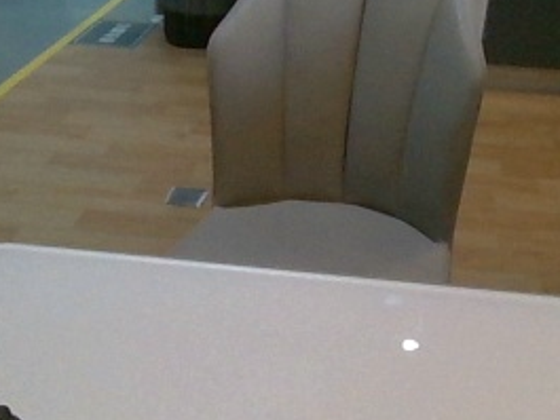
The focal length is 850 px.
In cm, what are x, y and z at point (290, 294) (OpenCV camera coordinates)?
(1.0, 8.0, 78.6)

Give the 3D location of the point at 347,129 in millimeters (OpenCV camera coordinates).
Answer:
(116, -136, 1458)

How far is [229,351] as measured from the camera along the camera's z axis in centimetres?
70.4

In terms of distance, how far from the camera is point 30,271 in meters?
0.819

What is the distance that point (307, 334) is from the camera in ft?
2.384

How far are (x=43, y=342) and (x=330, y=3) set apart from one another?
2.742 feet

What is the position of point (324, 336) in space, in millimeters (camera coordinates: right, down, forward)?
(38, 110, 724)

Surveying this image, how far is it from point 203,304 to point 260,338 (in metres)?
0.073

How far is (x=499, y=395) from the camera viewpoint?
2.150 feet

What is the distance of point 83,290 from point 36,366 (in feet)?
0.385

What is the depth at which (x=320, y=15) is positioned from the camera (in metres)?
1.373

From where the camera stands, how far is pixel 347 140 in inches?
57.67

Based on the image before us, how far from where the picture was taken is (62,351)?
702 millimetres

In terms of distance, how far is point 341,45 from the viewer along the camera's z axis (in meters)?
1.393

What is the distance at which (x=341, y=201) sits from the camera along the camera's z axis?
1550 mm

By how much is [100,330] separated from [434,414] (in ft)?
0.968
